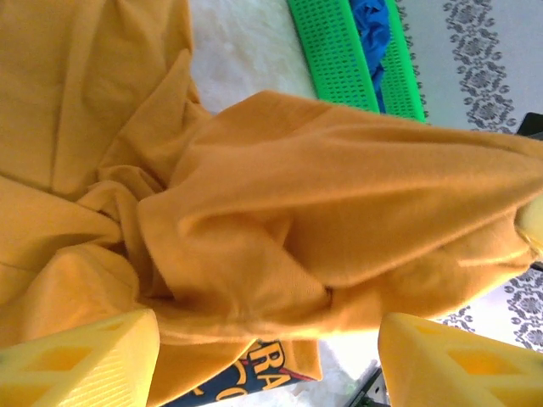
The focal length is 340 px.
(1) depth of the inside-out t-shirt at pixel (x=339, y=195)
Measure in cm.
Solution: That's 12.8 cm.
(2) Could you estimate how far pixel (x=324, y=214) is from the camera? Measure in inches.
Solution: It's roughly 5.5 in from the lens.
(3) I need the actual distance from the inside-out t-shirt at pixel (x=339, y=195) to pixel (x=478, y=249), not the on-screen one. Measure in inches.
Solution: Estimated: 2.2 in.
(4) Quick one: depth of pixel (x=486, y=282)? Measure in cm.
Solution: Estimated at 13.1 cm.
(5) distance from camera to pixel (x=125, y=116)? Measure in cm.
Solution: That's 26.3 cm.
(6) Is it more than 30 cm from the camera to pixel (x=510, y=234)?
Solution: nope
